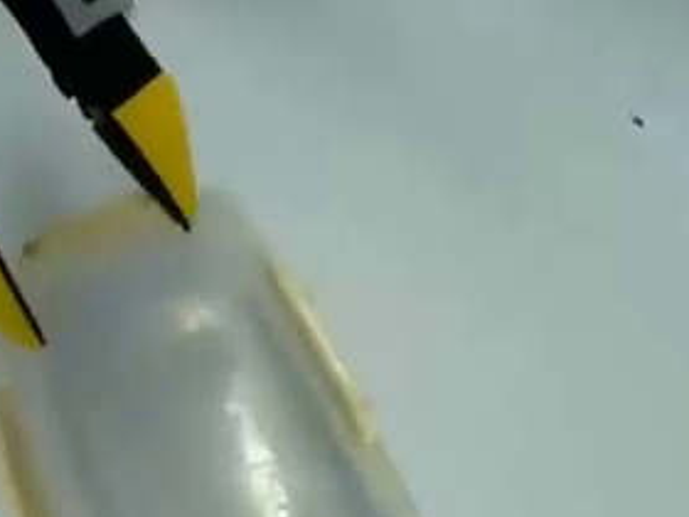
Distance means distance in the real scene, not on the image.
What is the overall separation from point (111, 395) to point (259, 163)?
15.7 centimetres

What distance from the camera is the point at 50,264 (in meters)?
0.254

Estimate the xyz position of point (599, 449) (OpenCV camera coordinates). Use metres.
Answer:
(0.131, 0.089, 0.226)

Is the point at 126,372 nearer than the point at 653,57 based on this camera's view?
Yes

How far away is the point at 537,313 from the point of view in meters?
0.264

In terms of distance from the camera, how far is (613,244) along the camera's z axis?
0.969 ft

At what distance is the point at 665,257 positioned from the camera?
0.296 meters

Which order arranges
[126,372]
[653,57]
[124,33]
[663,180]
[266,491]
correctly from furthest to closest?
[653,57] > [663,180] > [126,372] > [266,491] > [124,33]

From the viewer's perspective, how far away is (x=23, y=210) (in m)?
0.273

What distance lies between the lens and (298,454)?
0.704ft

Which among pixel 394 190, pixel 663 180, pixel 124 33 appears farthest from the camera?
pixel 663 180

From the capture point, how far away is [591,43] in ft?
1.400

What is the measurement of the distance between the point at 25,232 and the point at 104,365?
10.6 cm

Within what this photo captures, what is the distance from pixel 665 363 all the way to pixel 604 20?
378 mm

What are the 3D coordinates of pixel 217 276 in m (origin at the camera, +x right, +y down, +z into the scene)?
(-0.064, 0.009, 0.259)

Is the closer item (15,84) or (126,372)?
(126,372)

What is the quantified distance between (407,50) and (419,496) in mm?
311

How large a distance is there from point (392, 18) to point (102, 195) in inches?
10.86

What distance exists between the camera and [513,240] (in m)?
0.288

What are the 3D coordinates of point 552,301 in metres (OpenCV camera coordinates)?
(0.114, 0.021, 0.269)

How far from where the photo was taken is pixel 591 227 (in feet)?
0.984

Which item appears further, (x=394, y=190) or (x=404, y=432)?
(x=394, y=190)

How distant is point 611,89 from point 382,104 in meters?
0.213
